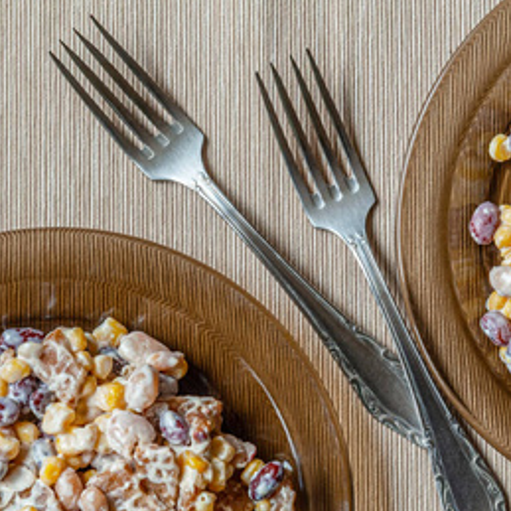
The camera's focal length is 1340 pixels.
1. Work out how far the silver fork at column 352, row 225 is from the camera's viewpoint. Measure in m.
Measured from the camera, the silver fork at column 352, row 225 is 0.485 m away.
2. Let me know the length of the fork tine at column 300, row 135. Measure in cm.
Measured end to end, the fork tine at column 300, row 135 is approximately 5.1 cm.
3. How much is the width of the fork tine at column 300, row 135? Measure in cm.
The fork tine at column 300, row 135 measures 0.3 cm across.
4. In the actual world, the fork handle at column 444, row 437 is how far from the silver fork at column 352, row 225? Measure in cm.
As the crow flies, the fork handle at column 444, row 437 to the silver fork at column 352, row 225 is 8.3 cm.
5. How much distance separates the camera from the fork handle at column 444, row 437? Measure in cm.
Looking through the camera, the fork handle at column 444, row 437 is about 47.7 cm away.
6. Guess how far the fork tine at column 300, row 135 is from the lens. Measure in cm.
The fork tine at column 300, row 135 appears at a camera distance of 48.2 cm.
